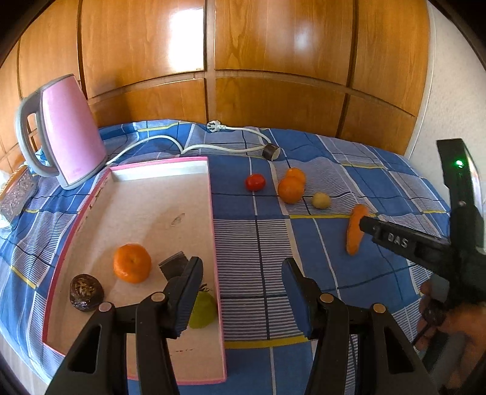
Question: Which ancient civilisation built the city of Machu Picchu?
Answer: Machu Picchu was built by the Inca civilisation in the fifteenth century.

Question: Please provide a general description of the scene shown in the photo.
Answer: A table covered with a blue checked cloth holds a shallow pink-rimmed tray and several small, colourful, rounded objects. A pink jug-like vessel with a grey handle stands to the left, and wooden panels form the background. A hand holding a black device is visible at the right, while dark gripper fingers extend from the bottom edge.

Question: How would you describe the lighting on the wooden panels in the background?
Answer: The glossy wooden panels show bright reflections of light.

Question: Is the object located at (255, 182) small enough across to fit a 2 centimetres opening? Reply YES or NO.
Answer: NO

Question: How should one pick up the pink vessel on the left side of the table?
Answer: It should be grasped firmly by its grey handle and kept upright.

